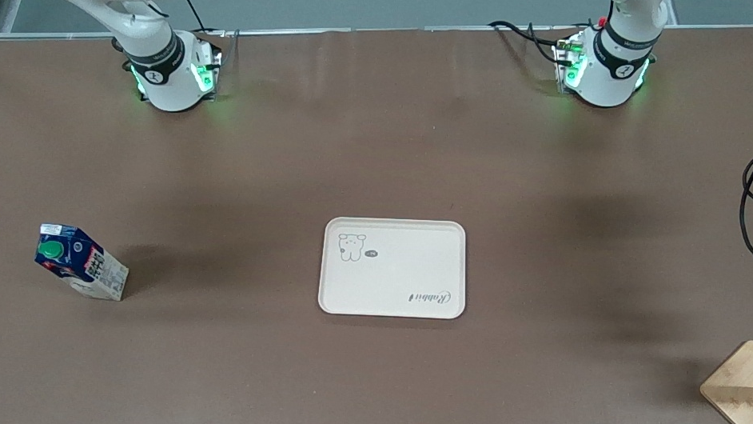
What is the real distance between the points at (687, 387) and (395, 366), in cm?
57.3
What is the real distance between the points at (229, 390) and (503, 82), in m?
0.956
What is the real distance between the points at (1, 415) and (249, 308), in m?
0.519
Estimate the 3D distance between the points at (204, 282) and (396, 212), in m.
0.446
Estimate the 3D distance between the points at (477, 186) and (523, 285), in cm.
25.0
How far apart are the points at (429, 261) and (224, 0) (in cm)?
198.5
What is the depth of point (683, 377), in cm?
103.8
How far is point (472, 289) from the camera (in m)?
1.111
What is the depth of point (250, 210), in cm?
118.9
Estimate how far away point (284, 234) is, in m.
1.166
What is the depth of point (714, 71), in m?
1.305
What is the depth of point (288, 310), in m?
1.104
